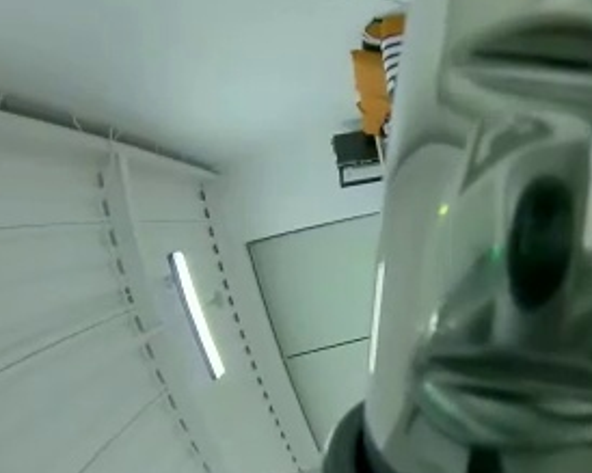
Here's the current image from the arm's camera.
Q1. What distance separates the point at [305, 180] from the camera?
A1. Approx. 464.3 cm

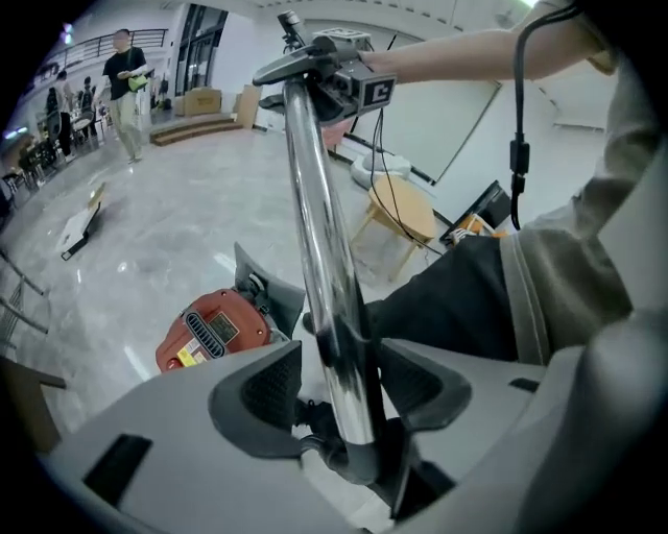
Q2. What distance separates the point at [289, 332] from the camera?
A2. Approx. 49.1 cm

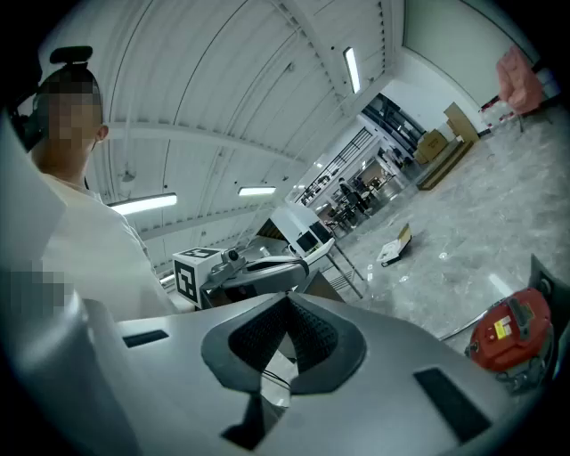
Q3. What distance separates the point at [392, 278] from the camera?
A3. Approx. 127.5 cm

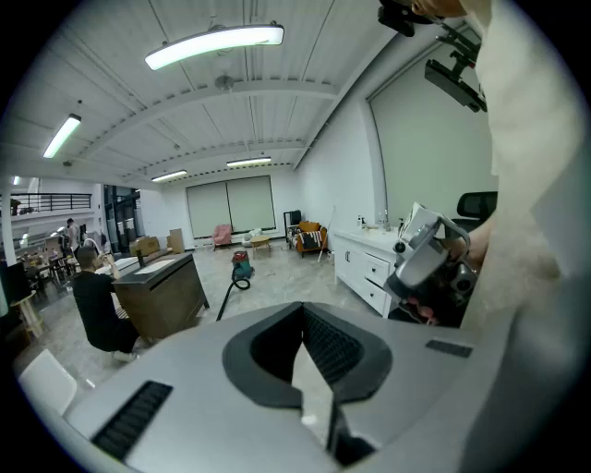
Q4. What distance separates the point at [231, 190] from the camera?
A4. Approx. 500.1 cm

